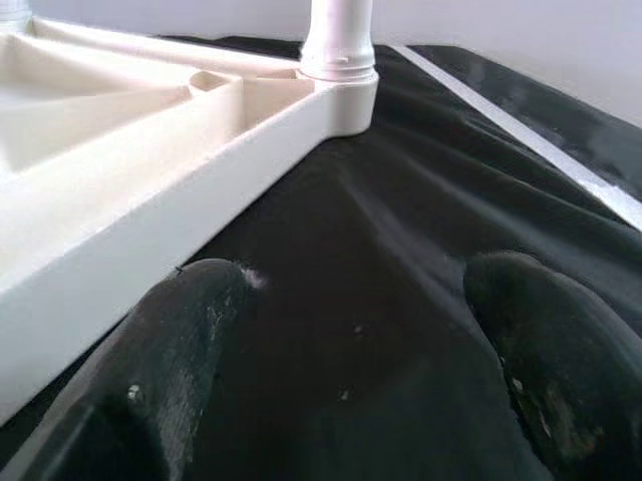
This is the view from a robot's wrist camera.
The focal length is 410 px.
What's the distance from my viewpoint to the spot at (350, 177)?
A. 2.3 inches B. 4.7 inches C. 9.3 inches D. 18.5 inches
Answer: C
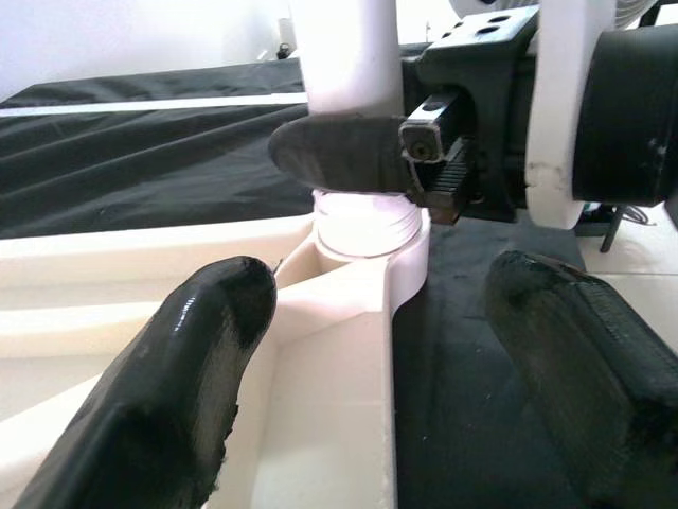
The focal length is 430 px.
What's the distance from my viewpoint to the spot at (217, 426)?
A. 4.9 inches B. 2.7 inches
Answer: B
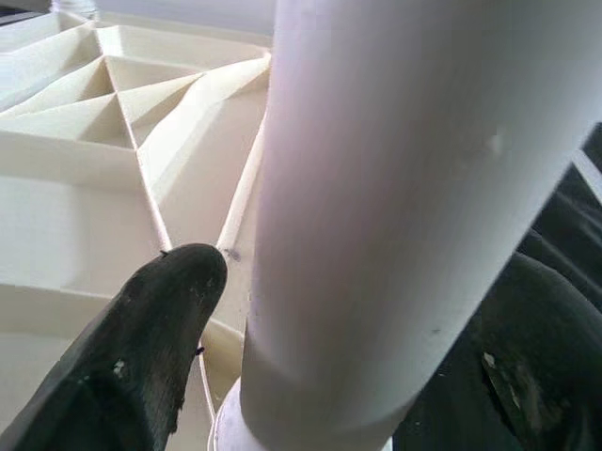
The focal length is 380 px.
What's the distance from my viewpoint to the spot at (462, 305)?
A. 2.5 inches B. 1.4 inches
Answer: A
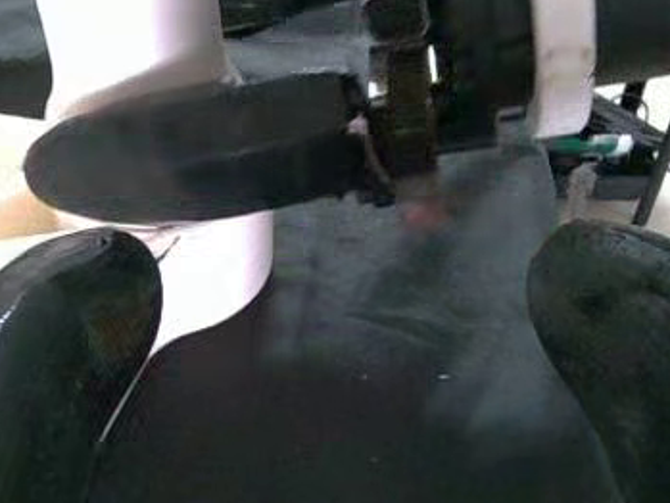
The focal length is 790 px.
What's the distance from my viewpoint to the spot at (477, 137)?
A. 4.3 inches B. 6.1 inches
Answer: B
